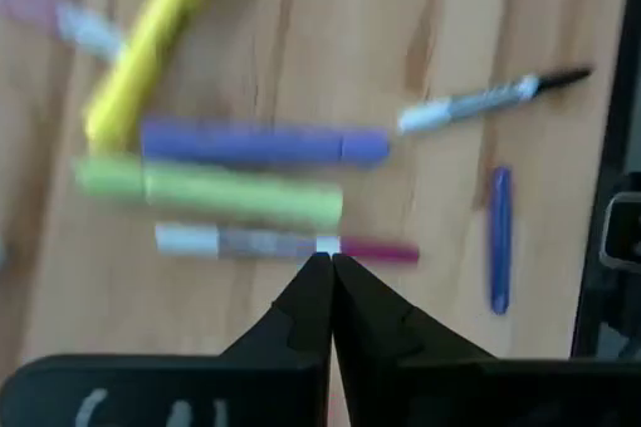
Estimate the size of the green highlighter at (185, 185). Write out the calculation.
Actual span ≈ 12.2 cm
Endpoints: (75, 169), (341, 209)
Apparent span = √((341 − 75)² + (209 − 169)²) = 269 px
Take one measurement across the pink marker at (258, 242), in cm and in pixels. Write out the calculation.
Actual span ≈ 13.7 cm
Endpoints: (156, 239), (418, 248)
Apparent span = √((418 − 156)² + (248 − 239)²) = 262 px
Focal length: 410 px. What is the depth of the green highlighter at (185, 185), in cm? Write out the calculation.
Distance from the camera = focal length × actual span / apparent span = 410 × 12.2 / 269 = 18.6 cm
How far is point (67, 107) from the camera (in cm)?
18.2
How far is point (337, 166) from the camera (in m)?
0.217
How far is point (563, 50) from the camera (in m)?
0.257
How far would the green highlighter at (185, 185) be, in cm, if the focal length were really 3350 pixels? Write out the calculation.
Distance from the camera = focal length × actual span / apparent span = 3350 × 12.2 / 269 = 151.9 cm
